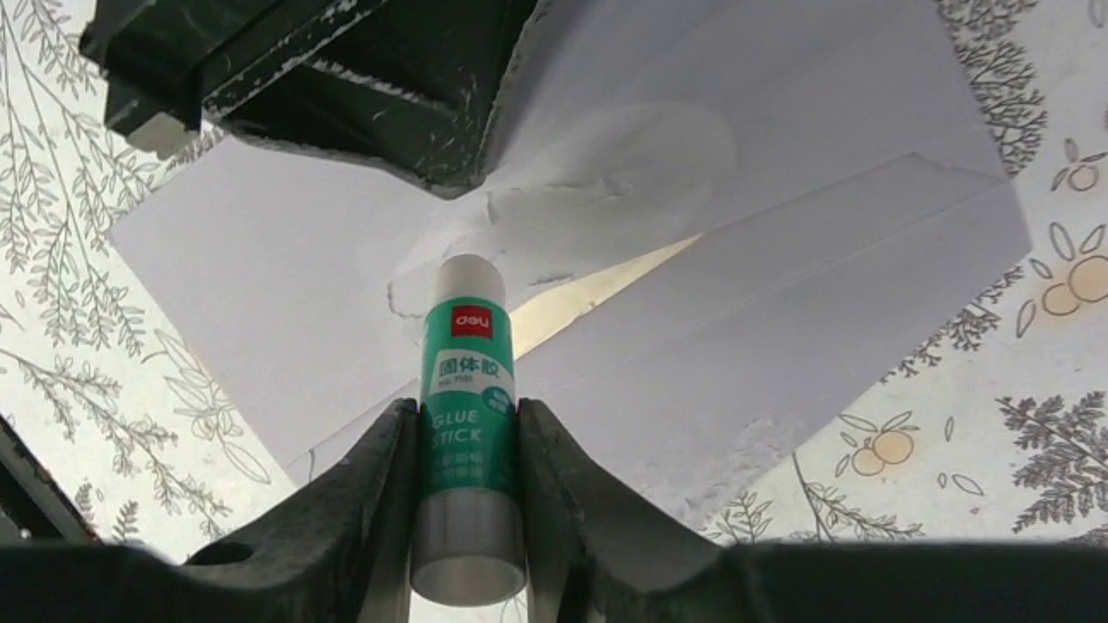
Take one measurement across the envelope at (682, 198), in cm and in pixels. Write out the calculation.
Real size ~ 22.0 cm
Opposite edges: (263, 439), (951, 44)
Size in pixels = sqrt((951 - 263)**2 + (439 - 44)**2) = 793 px
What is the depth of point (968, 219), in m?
0.172
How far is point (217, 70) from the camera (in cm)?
11.2
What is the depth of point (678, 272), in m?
0.193
